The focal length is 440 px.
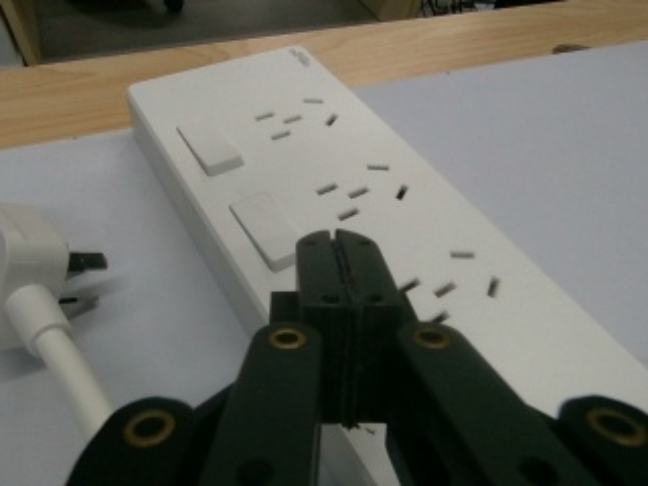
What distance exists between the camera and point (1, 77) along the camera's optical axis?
0.766 ft

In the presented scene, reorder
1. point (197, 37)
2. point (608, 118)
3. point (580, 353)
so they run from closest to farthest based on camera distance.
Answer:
point (580, 353) < point (608, 118) < point (197, 37)

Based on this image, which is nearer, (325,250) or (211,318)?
(325,250)

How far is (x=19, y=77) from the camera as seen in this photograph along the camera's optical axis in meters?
0.236

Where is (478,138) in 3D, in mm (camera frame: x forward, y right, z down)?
(225, 76, -52)

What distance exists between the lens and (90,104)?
0.231 metres

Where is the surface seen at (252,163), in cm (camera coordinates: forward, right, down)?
(15.6, -2.6, -2.9)

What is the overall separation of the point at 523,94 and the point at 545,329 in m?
0.170

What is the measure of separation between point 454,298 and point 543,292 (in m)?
0.029

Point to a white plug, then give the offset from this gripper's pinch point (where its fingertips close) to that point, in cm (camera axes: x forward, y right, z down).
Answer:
[11, 268], offset (-1.1, -7.8, -0.1)

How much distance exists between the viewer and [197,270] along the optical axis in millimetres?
154

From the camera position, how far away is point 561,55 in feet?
0.946

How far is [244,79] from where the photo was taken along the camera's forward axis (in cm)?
18.6

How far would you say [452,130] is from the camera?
0.740 feet

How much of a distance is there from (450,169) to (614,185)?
0.080m

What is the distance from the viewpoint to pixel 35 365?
12.6 centimetres

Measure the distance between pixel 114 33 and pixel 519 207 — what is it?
5.331 ft

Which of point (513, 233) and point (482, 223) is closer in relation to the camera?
point (482, 223)
